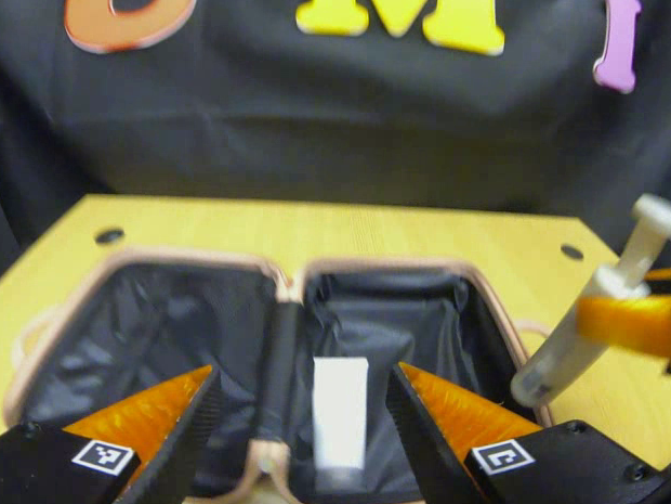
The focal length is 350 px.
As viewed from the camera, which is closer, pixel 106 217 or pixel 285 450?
pixel 285 450

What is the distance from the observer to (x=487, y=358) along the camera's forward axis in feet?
0.984

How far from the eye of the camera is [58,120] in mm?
431

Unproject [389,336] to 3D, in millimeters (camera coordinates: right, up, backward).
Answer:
(56, -100, -345)

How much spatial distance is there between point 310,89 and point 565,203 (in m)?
0.568

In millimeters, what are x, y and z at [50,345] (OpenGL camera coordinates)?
(-274, -111, -237)

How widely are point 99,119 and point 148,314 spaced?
16.66 inches

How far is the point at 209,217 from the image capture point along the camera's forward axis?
1.748 feet

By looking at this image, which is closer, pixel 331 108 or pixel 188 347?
pixel 188 347

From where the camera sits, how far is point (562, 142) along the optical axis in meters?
0.511

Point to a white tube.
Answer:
(340, 427)

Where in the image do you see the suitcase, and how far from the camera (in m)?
[271,270], 0.348 m

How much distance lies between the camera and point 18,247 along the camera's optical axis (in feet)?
1.696

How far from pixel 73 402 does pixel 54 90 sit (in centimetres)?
58.3

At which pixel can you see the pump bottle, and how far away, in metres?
(561, 362), 0.186 metres

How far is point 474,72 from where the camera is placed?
0.434m

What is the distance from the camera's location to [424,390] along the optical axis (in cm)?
12.6

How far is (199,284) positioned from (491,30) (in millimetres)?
578

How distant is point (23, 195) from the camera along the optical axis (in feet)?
1.629
